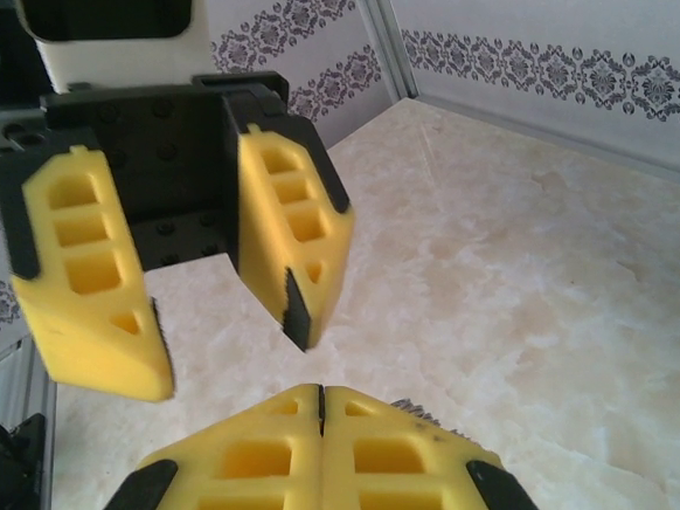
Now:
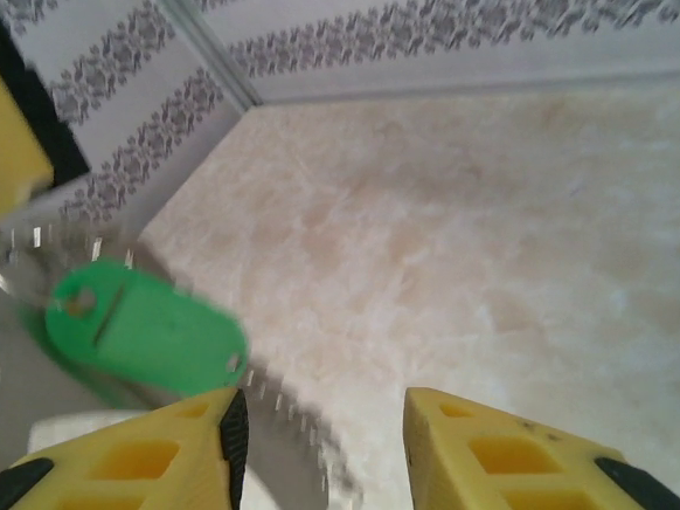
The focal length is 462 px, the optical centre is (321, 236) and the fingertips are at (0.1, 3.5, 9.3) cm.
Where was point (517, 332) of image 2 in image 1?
[633, 476]
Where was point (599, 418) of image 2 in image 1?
out of view
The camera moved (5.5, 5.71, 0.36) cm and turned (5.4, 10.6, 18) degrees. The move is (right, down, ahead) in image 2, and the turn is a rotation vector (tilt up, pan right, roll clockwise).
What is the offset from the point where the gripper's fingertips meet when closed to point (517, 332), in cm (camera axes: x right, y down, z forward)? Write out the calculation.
In image 1: (633, 476)
Lens distortion: small
With the camera's turn undone = (633, 476) rotated by (-5.4, -10.6, -18) degrees = (591, 412)
Shift in y = 412 − 332 = 80 px
Pixels from centre = 412 − 236 = 176 px
Depth = (focal length × move down − pixels from centre × move ahead) ÷ shift = (462 × 5.71 − 176 × 0.36) ÷ 80 = (2638.02 − 63.36) ÷ 80 = 2574.66 ÷ 80 = 32.2 cm
Right of the camera ≈ 13.8 cm
Down from the camera ≈ 6.8 cm
Offset = (right, down, depth) − fingertips = (13.8, 6.8, 32.2) − (0.1, 3.5, 9.3) = (13.7, 3.3, 22.9) cm
Is that point where the fingertips would close? no
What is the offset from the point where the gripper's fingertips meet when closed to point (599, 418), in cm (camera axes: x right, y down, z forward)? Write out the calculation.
In image 1: out of view, so can't triangulate
Depth by eye ≈ 26.0 cm
Right of the camera ≈ 15.9 cm
Down from the camera ≈ 10.4 cm
Offset = (right, down, depth) − fingertips = (15.9, 10.4, 26.0) − (0.1, 3.5, 9.3) = (15.8, 6.9, 16.7) cm
Is that point where the fingertips would close? no
